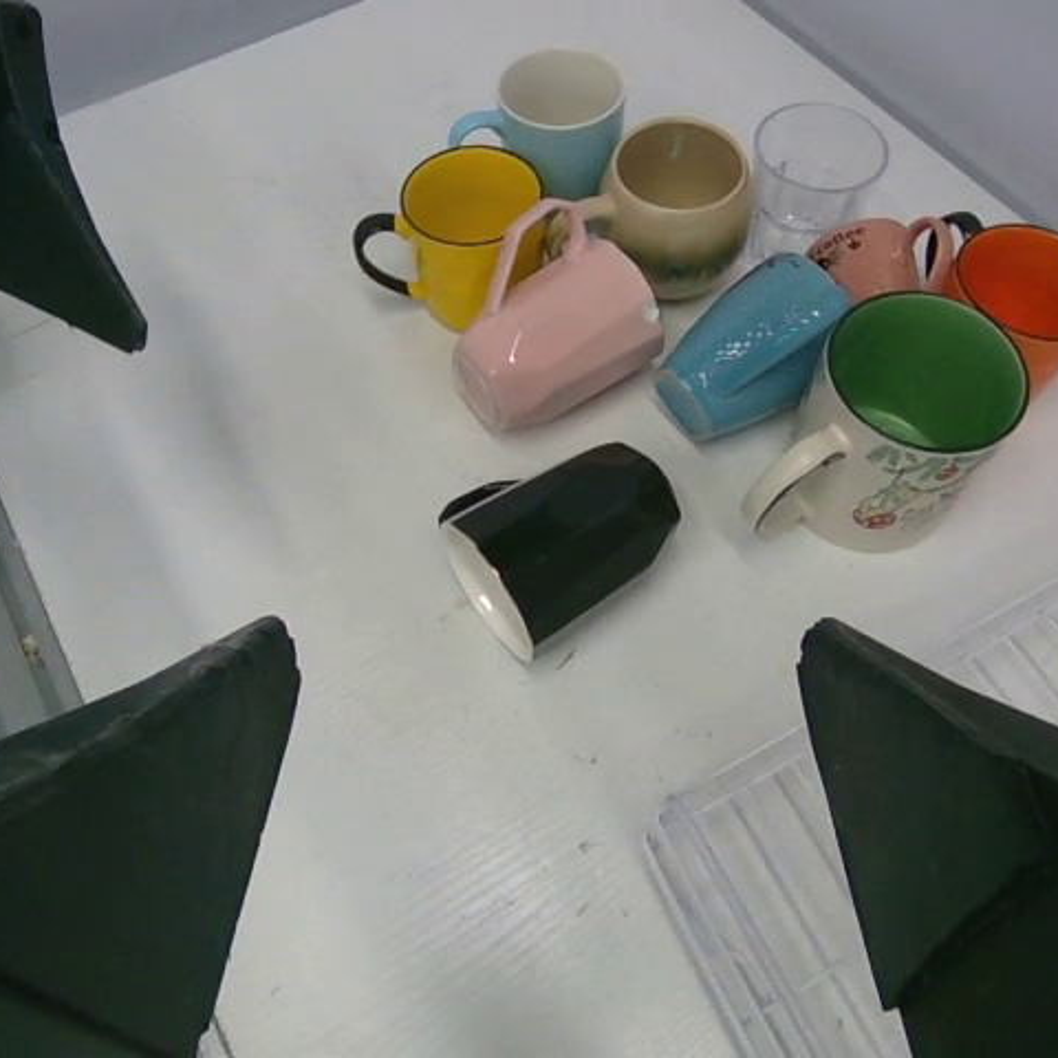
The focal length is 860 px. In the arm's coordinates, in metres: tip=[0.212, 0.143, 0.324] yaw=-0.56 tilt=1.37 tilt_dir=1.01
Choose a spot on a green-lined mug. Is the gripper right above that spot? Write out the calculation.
Green-lined mug: at (918, 395)
Spot straight below the gripper: (560, 864)
Offset right in the image ≈ 0.205 m
Offset up in the image ≈ 0.244 m
Image right, in the arm's axes = (cos(yaw), sin(yaw)) = (cos(-0.56), sin(-0.56)) = (0.847, -0.531)
Image up, in the arm's axes = (-sin(yaw), cos(yaw)) = (0.531, 0.847)
Move = offset right × image right + offset up × image up = 0.205 × (0.847, -0.531) + 0.244 × (0.531, 0.847) = (0.303, 0.098) m
New position = tip + move = (0.212, 0.143) + (0.303, 0.098) = (0.515, 0.241) m
Length of the move = √(0.303² + 0.098²) = 0.318 m
Lined up (within 0.02 m)? 0.318 ≥ 0.02, so no
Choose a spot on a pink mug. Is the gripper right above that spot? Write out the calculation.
Pink mug: at (549, 340)
Spot straight below the gripper: (560, 864)
Offset right in the image ≈ -0.005 m
Offset up in the image ≈ 0.270 m
Image right, in the arm's axes = (cos(yaw), sin(yaw)) = (cos(-0.56), sin(-0.56)) = (0.847, -0.531)
Image up, in the arm's axes = (-sin(yaw), cos(yaw)) = (0.531, 0.847)
Move = offset right × image right + offset up × image up = -0.005 × (0.847, -0.531) + 0.270 × (0.531, 0.847) = (0.139, 0.231) m
New position = tip + move = (0.212, 0.143) + (0.139, 0.231) = (0.351, 0.374) m
Length of the move = √(0.139² + 0.231²) = 0.270 m
Lined up (within 0.02 m)? 0.270 ≥ 0.02, so no
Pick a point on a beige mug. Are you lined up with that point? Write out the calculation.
Beige mug: at (657, 221)
Spot straight below the gripper: (560, 864)
Offset right in the image ≈ 0.060 m
Offset up in the image ≈ 0.353 m
Image right, in the arm's axes = (cos(yaw), sin(yaw)) = (cos(-0.56), sin(-0.56)) = (0.847, -0.531)
Image up, in the arm's axes = (-sin(yaw), cos(yaw)) = (0.531, 0.847)
Move = offset right × image right + offset up × image up = 0.060 × (0.847, -0.531) + 0.353 × (0.531, 0.847) = (0.238, 0.267) m
New position = tip + move = (0.212, 0.143) + (0.238, 0.267) = (0.450, 0.410) m
Length of the move = √(0.238² + 0.267²) = 0.358 m
Lined up (within 0.02 m)? 0.358 ≥ 0.02, so no
